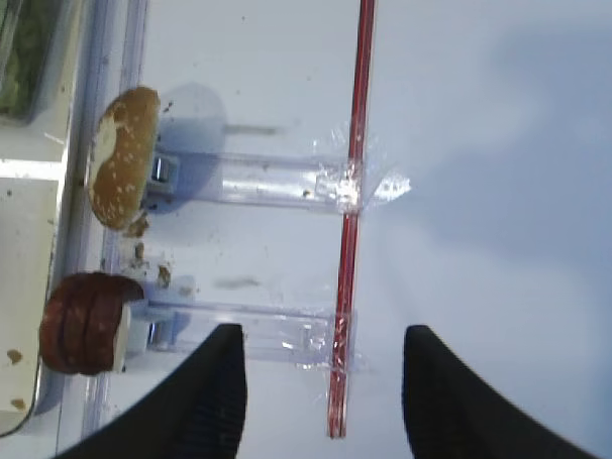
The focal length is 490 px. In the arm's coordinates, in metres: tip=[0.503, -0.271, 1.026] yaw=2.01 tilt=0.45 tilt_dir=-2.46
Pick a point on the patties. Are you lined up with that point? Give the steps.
Patties: at (85, 322)
Spot straight below the gripper: (358, 293)
Gap right in the picture: about -0.155 m
Gap up in the picture: about -0.013 m
Picture right, in the arm's axes = (cos(yaw), sin(yaw)) = (cos(2.01), sin(2.01)) = (-0.425, 0.905)
Picture up, in the arm's axes = (-sin(yaw), cos(yaw)) = (-0.905, -0.425)
Move = gap right * picture right + gap up * picture up = -0.155 * (-0.425, 0.905) + (-0.013) * (-0.905, -0.425) = (0.078, -0.135) m
Goal = tip + move = (0.503, -0.271) + (0.078, -0.135) = (0.581, -0.406) m
Distance to move = sqrt(0.078^2 + (-0.135)^2) = 0.156 m
Lined up (within 0.02 m)? 0.156 >= 0.02, so no
